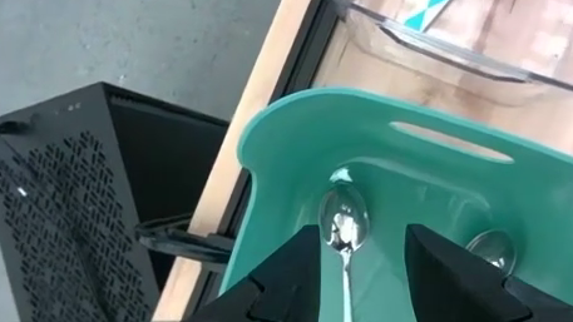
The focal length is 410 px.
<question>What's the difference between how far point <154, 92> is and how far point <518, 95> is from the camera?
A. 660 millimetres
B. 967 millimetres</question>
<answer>B. 967 millimetres</answer>
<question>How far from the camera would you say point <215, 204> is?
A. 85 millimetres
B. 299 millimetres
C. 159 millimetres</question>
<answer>B. 299 millimetres</answer>
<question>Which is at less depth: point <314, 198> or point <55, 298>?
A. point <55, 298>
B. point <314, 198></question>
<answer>B. point <314, 198></answer>
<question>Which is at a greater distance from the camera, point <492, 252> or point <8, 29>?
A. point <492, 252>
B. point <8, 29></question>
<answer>B. point <8, 29></answer>
